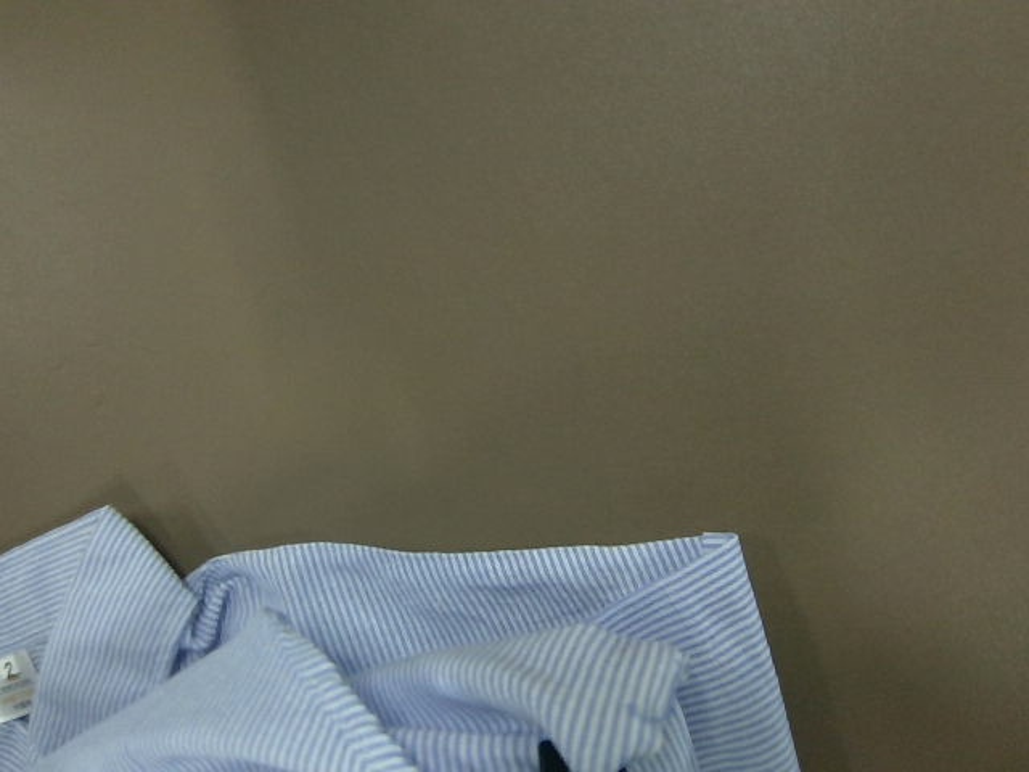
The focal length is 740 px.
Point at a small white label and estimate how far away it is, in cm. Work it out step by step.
Location: (16, 666)
Edges: (18, 652), (18, 718)
Size in the image = 718 - 652 = 66 px
Physical size: about 2.6 cm
Distance = focal length * physical size / size in the image = 740 * 2.6 / 66 = 29.2 cm
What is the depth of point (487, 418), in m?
0.235
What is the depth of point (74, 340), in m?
0.272
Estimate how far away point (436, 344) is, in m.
0.237
